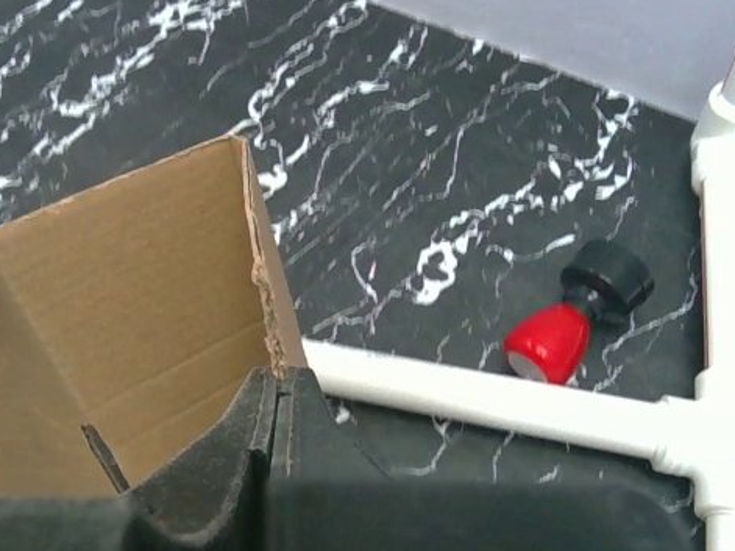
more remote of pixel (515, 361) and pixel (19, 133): pixel (19, 133)
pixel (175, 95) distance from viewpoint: 20 in
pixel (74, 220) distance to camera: 7 in
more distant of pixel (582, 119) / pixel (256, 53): pixel (256, 53)
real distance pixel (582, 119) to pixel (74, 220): 14 in
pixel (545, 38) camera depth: 18 in
